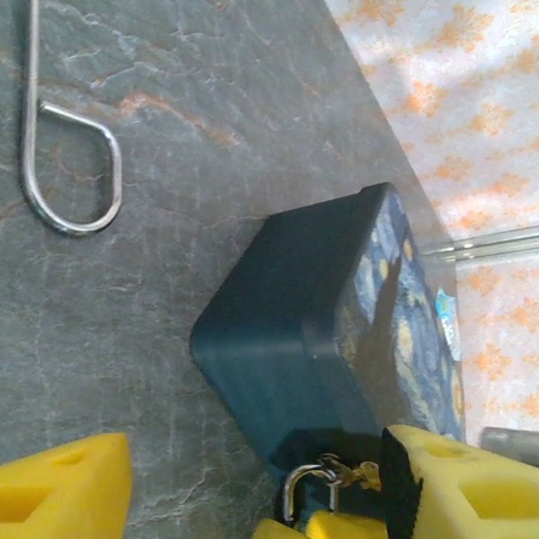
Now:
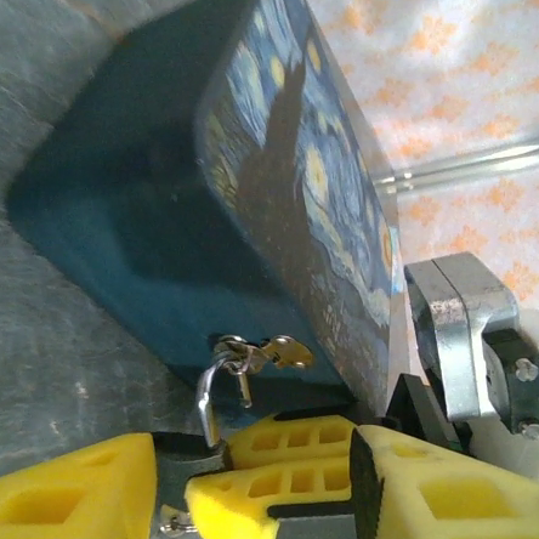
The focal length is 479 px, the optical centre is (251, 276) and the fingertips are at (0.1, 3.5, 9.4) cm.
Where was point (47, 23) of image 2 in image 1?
[168, 133]
